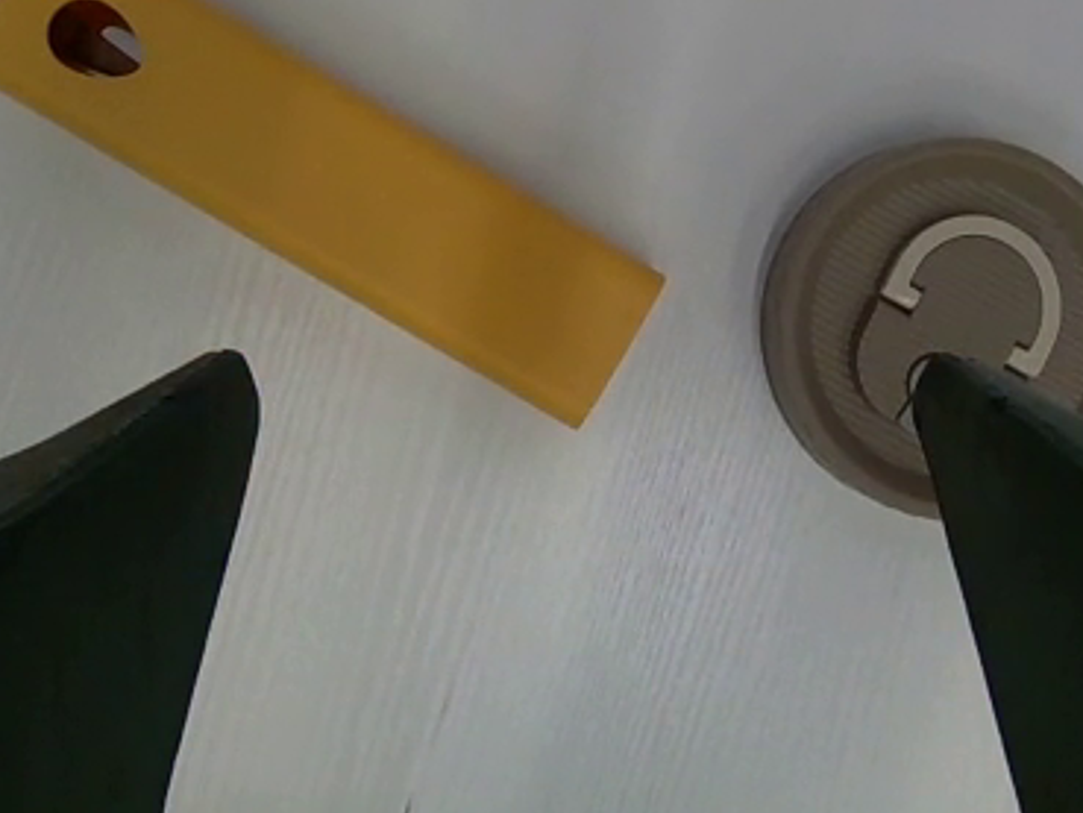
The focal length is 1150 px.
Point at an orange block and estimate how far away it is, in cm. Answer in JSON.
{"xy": [203, 107], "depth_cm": 31.1}
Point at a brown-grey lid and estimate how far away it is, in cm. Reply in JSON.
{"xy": [1005, 253], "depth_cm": 34.3}
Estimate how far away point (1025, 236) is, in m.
0.344
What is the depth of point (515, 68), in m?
0.345
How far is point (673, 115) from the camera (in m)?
0.350
